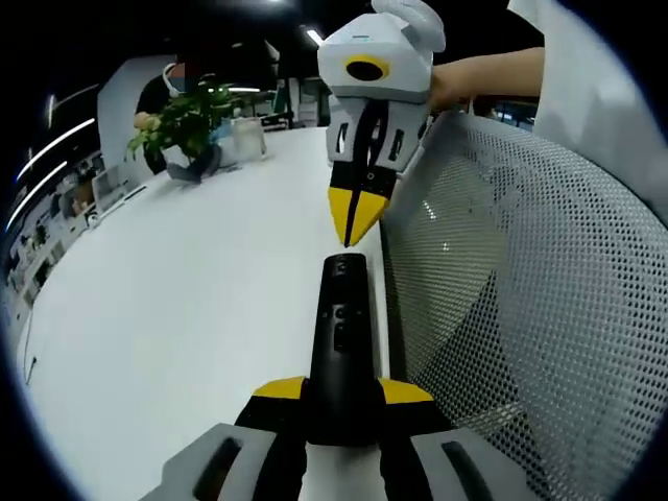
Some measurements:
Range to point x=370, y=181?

The distance between the lens and point x=370, y=181 is 160 mm.

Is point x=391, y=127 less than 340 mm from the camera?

Yes.

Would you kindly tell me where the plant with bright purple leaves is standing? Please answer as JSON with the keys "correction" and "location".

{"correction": "The plant's leaves are green, not purple.", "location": "toward the back of the white table, on the left side of the view"}

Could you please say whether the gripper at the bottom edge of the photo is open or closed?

Closed around an object.

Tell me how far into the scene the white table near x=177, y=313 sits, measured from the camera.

Along the camera's viewing axis, the white table near x=177, y=313 is 162 mm out.

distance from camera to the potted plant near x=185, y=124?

In camera coordinates, the potted plant near x=185, y=124 has a depth of 386 mm.

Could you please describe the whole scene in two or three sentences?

A gripper with yellow-marked fingers is at a long black object with buttons, beside a white tabletop, while a second white, black and yellow gripper points at the object from the far side. A person's arm is visible behind the second gripper, and a grey perforated mesh surface fills the right side. A leafy plant stands toward the back, with a dim indoor space and ceiling lights beyond.

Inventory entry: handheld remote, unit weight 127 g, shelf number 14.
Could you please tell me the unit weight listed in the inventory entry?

127 g

